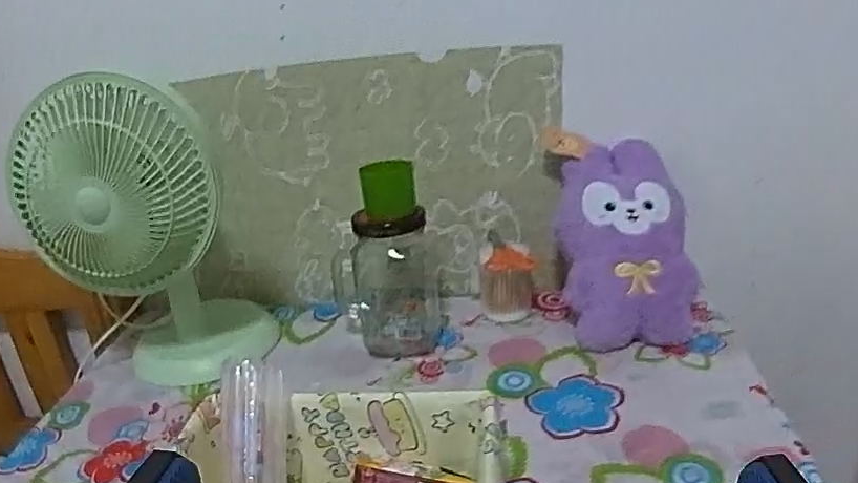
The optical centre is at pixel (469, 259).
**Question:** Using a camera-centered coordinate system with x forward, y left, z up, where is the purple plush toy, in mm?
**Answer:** (625, -151, 52)

